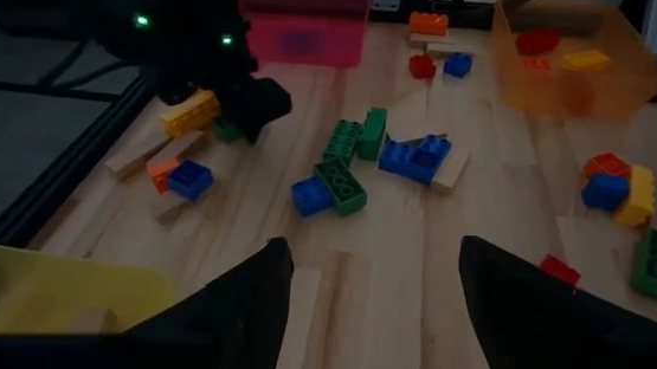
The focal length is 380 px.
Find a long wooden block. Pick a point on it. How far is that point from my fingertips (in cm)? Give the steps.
Where the fingertips would meet: at (382, 261), depth ≈ 11.0 cm
Long wooden block: at (127, 161), depth ≈ 43.6 cm
Forward = object depth - fingertip depth = 43.6 - 11.0 = 32.6 cm
Right of the fingertips ≈ -26.2 cm
Down from the fingertips ≈ -5.7 cm
Straight-line distance = √(forward² + right² + down²) = √(32.6² + (-26.2)² + (-5.7)²) = 42.2 cm
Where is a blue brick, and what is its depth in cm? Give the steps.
Position in the image: (311, 195)
Edges: (304, 179), (318, 212)
Size in pixels = √((318 - 304)² + (212 - 179)²) = 36 px
Actual size ≈ 3.8 cm
Depth = focal length × actual size / size in pixels = 380 × 3.8 / 36 = 40.1 cm
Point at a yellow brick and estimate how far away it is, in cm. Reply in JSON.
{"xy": [637, 207], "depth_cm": 37.7}
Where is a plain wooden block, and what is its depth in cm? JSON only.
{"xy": [445, 177], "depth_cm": 42.1}
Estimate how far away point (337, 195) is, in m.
0.406
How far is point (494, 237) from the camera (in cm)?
38.8
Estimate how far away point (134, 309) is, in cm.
32.0
